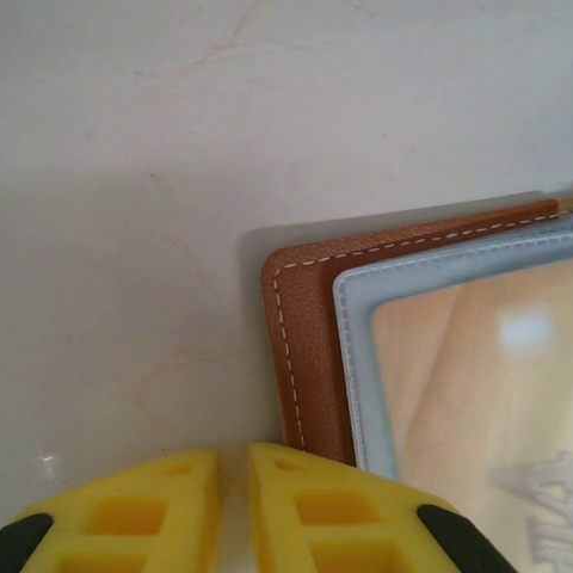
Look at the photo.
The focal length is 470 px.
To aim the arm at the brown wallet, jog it 1.0 cm right and 4.1 cm up.
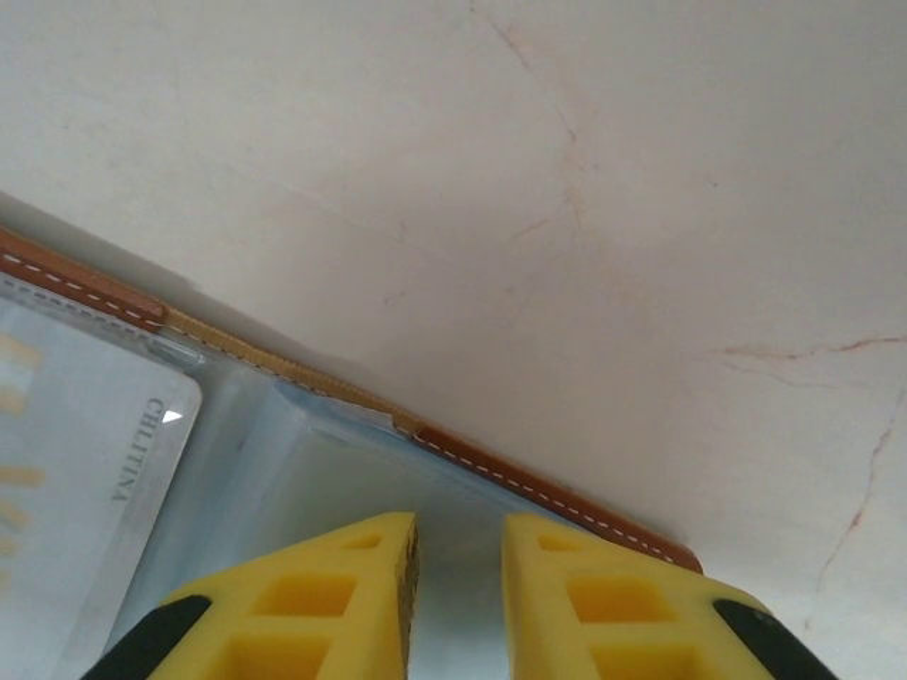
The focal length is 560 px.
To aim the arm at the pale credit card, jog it 5.8 cm left and 2.2 cm up.
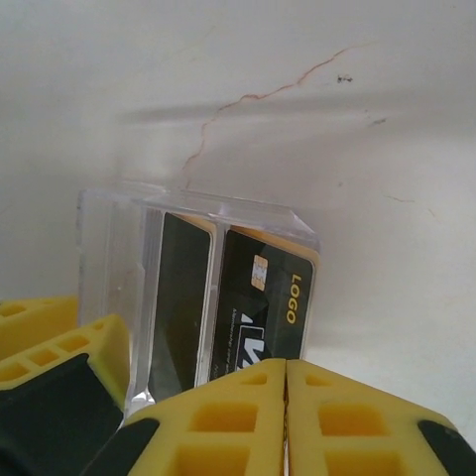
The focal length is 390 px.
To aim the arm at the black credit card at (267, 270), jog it 0.6 cm left and 0.7 cm up.
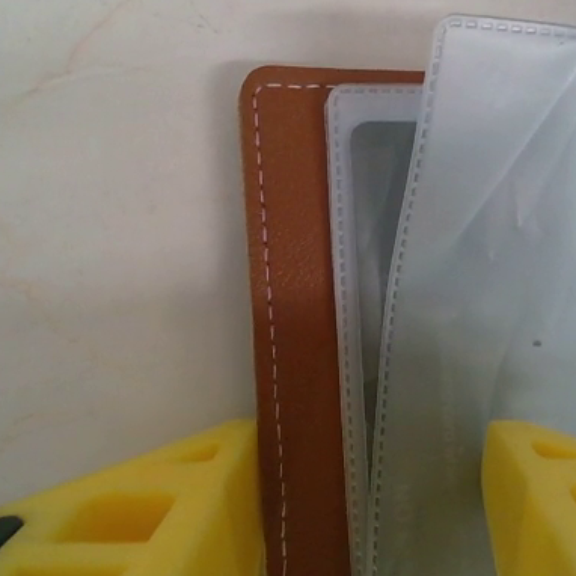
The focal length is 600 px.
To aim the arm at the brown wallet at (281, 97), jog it 1.6 cm left and 4.9 cm up.
